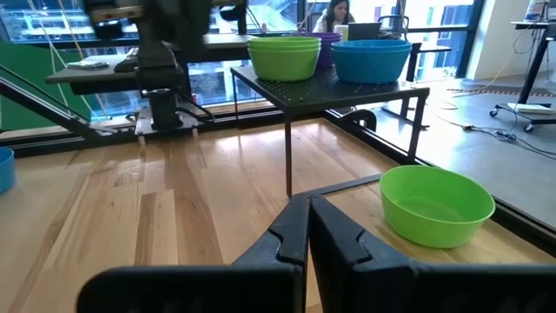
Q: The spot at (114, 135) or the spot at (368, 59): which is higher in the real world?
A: spot at (368, 59)
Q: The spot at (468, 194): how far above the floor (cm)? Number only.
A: 3
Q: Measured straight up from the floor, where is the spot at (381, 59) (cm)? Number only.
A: 17
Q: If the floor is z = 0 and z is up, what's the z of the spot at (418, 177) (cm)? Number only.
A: 4
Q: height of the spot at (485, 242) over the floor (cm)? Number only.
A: 0
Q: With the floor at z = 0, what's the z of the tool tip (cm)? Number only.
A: 17
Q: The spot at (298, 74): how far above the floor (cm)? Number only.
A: 15
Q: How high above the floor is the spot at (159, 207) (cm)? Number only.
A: 0
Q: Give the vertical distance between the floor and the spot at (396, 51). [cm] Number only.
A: 19
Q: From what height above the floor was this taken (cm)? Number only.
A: 23
